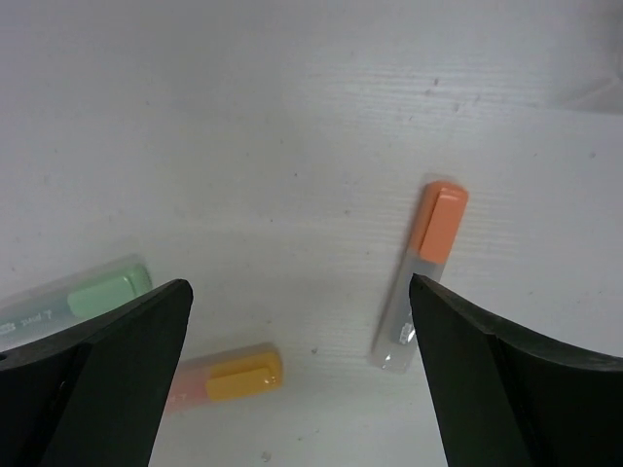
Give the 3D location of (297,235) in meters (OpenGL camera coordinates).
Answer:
(-0.010, 0.000, -0.233)

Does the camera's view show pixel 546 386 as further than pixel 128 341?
No

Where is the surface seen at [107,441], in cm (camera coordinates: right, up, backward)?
(-4.8, -4.8, -8.9)

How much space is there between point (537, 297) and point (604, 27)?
6.27 inches

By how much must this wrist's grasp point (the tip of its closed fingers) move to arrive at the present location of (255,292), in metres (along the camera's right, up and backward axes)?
(-0.031, -0.016, -0.090)

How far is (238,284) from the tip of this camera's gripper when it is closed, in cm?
9.8

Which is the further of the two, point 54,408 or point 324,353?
point 324,353

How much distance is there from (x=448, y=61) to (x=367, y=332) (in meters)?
0.167

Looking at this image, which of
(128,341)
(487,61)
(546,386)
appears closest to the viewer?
(546,386)

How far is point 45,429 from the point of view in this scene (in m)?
0.069

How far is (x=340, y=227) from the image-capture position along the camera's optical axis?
232 millimetres

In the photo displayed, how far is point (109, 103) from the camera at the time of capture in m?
0.220

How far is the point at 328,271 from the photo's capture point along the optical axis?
0.236m

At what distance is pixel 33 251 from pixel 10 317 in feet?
0.153

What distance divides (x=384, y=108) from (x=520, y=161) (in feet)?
0.283

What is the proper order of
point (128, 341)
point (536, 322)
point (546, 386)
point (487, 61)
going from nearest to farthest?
point (546, 386), point (128, 341), point (487, 61), point (536, 322)

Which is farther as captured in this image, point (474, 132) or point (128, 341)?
point (474, 132)

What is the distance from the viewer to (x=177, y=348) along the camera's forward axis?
0.133 m

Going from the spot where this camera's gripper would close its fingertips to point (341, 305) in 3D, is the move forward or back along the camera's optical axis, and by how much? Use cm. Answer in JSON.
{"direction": "forward", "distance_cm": 9.1}

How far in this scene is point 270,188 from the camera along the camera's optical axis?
228mm

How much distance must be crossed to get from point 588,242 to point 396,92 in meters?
0.149

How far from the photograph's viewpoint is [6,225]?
232 millimetres

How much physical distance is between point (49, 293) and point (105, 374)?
0.190m

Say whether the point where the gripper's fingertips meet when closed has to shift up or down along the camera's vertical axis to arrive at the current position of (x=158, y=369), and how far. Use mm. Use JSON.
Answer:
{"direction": "down", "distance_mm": 21}

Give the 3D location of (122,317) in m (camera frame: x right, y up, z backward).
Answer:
(-0.050, -0.021, -0.101)

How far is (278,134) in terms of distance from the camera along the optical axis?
0.733 ft

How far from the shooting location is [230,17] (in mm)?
213
